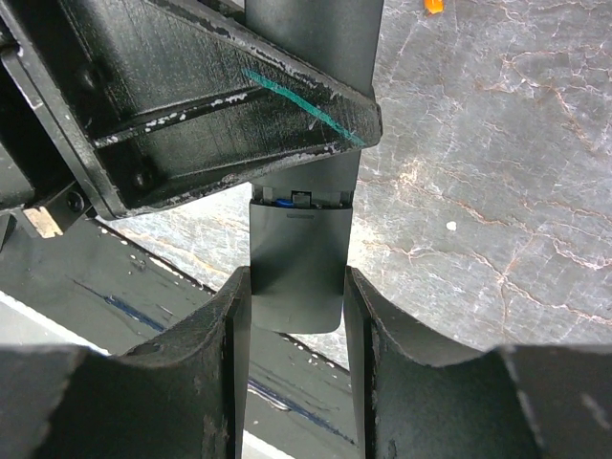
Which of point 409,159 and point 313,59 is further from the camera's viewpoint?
point 409,159

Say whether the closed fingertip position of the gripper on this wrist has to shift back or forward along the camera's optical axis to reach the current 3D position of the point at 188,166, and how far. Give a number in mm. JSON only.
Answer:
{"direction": "back", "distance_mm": 32}

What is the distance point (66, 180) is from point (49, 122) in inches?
0.69

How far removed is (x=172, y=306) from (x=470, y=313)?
24.5 centimetres

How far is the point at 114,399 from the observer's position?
0.041 meters

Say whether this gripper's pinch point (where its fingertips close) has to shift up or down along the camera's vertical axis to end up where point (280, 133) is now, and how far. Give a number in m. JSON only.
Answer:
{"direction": "up", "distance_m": 0.047}

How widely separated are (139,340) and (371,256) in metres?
0.223

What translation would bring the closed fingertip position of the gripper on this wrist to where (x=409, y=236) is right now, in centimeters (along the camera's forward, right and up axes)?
(12.3, 7.9, 1.3)

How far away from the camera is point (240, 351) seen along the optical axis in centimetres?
10.4

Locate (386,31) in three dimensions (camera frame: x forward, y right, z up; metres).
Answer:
(0.232, 0.052, 0.124)

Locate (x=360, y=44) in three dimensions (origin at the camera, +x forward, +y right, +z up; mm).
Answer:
(103, 16, 51)

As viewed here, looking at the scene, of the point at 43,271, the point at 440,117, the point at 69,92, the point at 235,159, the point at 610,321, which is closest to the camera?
the point at 69,92

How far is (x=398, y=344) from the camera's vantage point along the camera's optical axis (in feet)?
0.249

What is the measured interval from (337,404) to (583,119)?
287 mm

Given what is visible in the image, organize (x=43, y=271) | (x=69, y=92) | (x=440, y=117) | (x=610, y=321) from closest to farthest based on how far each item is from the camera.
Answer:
(x=69, y=92)
(x=440, y=117)
(x=610, y=321)
(x=43, y=271)

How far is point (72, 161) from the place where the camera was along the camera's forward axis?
101mm

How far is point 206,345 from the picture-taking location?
7.7 cm

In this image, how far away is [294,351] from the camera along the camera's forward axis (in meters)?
0.320

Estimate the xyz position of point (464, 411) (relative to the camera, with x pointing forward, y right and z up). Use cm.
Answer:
(4.6, 2.0, -2.2)

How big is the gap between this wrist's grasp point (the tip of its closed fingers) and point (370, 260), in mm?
144

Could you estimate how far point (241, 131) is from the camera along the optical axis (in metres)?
0.111

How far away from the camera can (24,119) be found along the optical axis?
0.096 m

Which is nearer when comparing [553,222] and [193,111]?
[193,111]

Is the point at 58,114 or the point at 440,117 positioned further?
the point at 440,117

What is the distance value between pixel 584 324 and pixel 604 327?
14 mm

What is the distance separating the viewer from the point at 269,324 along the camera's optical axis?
0.155 metres

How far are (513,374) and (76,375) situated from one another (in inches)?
1.62
